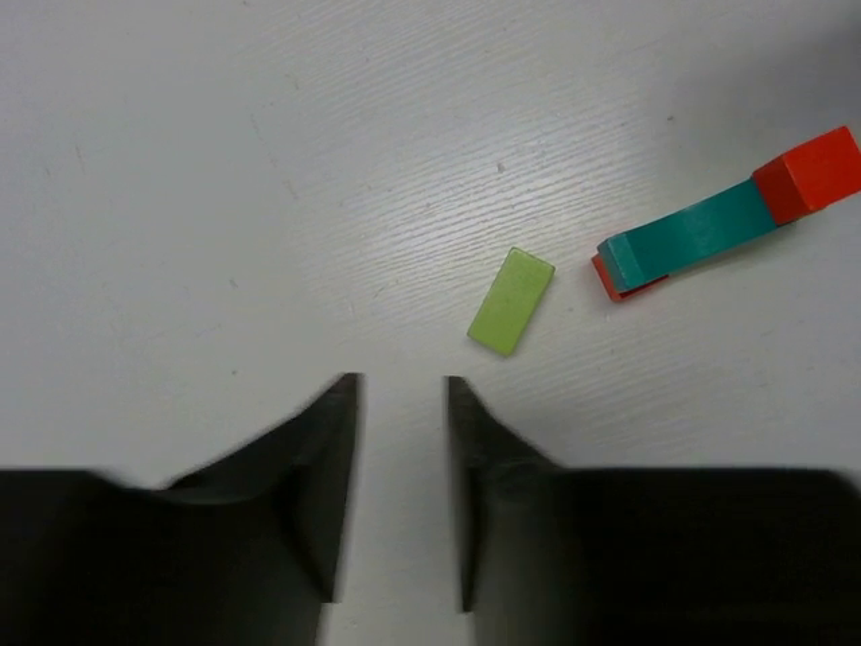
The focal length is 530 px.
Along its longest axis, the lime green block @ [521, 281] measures 1.9 inches.
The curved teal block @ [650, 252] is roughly 1.0 inches across.
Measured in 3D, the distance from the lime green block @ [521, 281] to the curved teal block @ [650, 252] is 2.4 inches.
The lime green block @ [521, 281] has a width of 0.9 inches.
